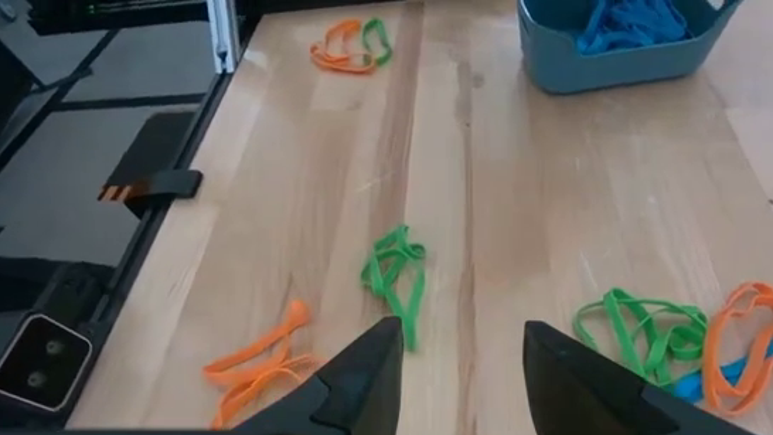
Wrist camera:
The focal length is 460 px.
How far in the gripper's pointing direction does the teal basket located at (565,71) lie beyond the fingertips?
10.9 in
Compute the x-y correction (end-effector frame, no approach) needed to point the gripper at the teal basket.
3.8 in right and 2.6 in up
